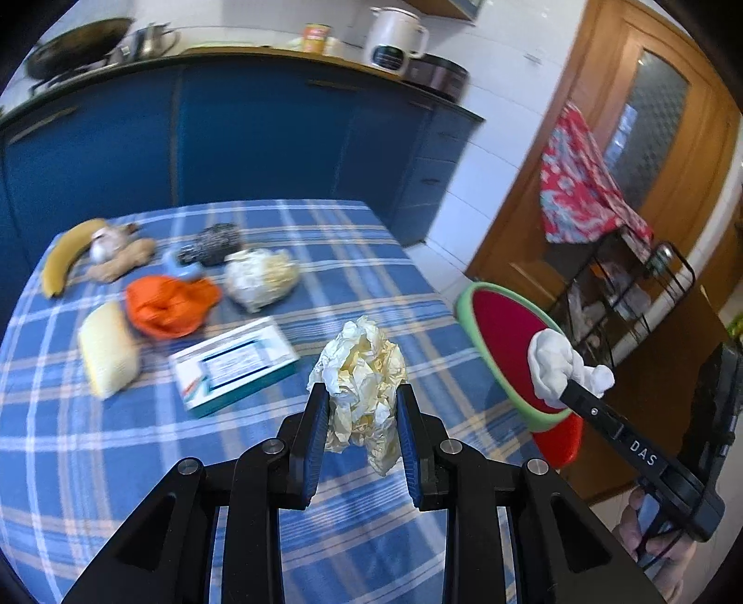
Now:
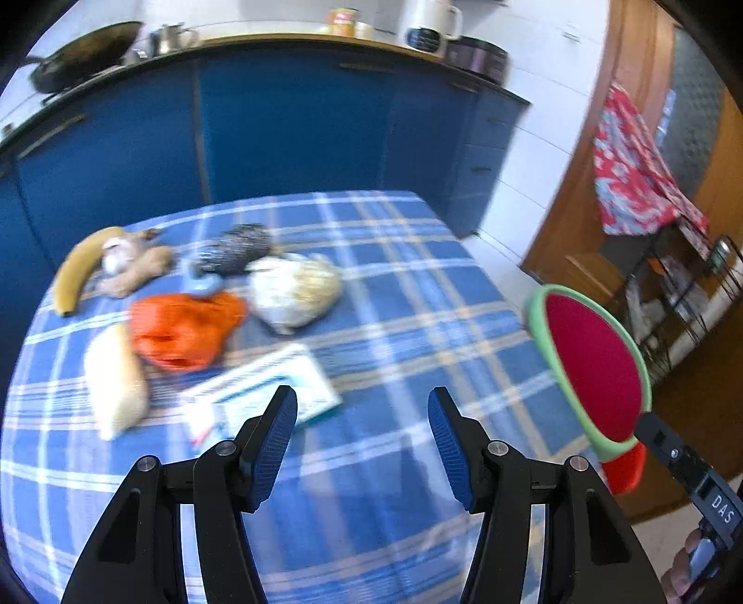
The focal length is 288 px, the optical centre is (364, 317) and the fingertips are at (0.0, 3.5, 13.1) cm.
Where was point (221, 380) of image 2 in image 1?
[204, 344]
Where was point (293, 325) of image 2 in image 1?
[261, 305]
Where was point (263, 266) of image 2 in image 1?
[240, 257]
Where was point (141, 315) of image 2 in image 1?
[142, 288]
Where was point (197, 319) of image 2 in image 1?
[187, 295]
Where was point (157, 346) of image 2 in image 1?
[156, 313]
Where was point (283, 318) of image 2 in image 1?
[255, 298]
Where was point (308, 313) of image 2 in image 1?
[273, 296]
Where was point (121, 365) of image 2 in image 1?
[115, 336]
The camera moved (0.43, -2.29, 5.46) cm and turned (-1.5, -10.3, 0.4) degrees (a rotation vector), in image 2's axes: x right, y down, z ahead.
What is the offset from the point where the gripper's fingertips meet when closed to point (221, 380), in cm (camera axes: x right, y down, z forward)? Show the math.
Match in image 1: (204, 344)
Lens distortion: too large to triangulate
Estimated depth: about 15.8 cm
Right of the camera: about -8.8 cm
Down from the camera: about 3.9 cm
Offset = (right, down, depth) - fingertips = (-8.8, 3.9, 15.8) - (0.0, 3.5, 13.1) = (-8.8, 0.4, 2.7) cm
Between the fingers? no
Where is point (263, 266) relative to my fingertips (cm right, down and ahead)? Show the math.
Match in image 1: (240, 257)
Lens distortion: too large to triangulate
Estimated depth: about 19.9 cm
Right of the camera: about -7.4 cm
Down from the camera: about -3.7 cm
Offset = (right, down, depth) - fingertips = (-7.4, -3.7, 19.9) - (0.0, 3.5, 13.1) = (-7.4, -7.2, 6.8) cm
Between the fingers? no
